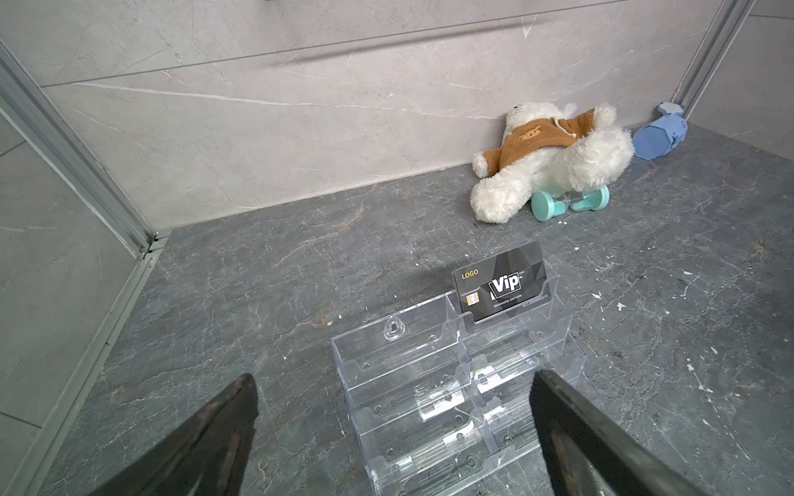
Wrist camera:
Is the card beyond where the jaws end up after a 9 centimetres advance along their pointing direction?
yes

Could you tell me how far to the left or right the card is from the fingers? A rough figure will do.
right 9 centimetres

